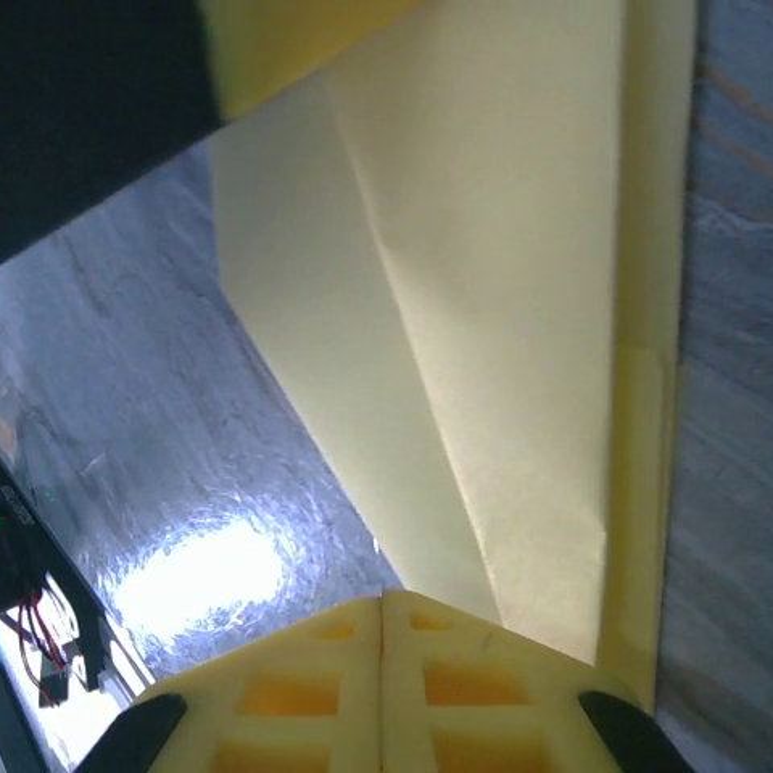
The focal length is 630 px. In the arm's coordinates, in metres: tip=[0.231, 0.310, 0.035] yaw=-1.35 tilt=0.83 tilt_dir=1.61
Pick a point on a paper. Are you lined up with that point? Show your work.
Paper: at (425, 234)
Where the gripper would land if lowered vertically: (474, 567)
Error right in the picture ≈ -0.009 m
Error up in the picture ≈ 0.055 m
Picture right, in the arm's axes = (cos(yaw), sin(yaw)) = (cos(-1.35), sin(-1.35)) = (0.219, -0.976)
Picture up, in the arm's axes = (-sin(yaw), cos(yaw)) = (0.976, 0.219)
Move = error right * picture right + error up * picture up = -0.009 * (0.219, -0.976) + 0.055 * (0.976, 0.219) = (0.052, 0.021) m
Target = tip + move = (0.231, 0.310) + (0.052, 0.021) = (0.283, 0.331) m
Distance to move = sqrt(0.052^2 + 0.021^2) = 0.056 m
Lined up (within 0.02 m)? 0.056 >= 0.02, so no
